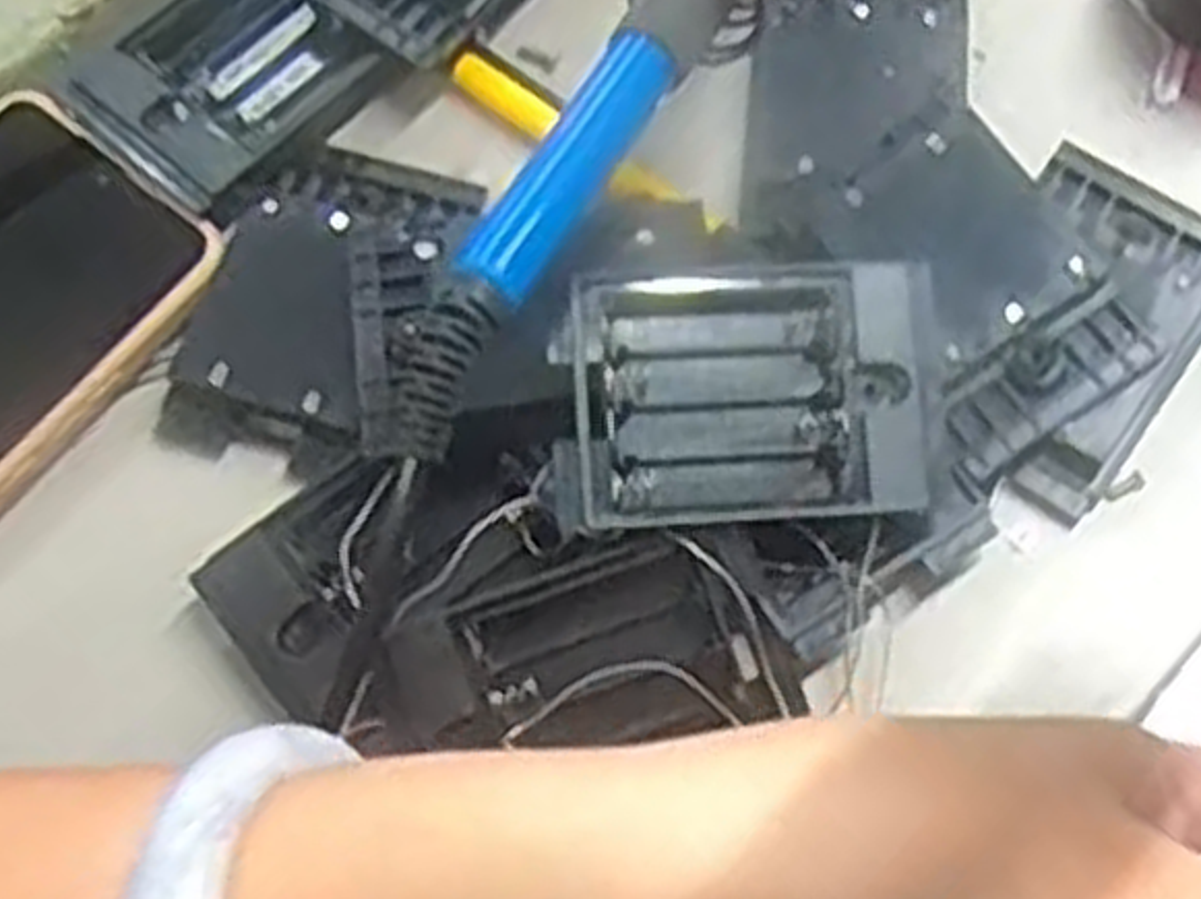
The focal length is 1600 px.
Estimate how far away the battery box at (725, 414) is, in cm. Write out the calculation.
Edges: (573, 392), (928, 392)
Real size: about 7.6 cm
Size in the image = 928 - 573 = 355 px
Distance from the camera = focal length * real size / size in the image = 1600 * 7.6 / 355 = 34.3 cm
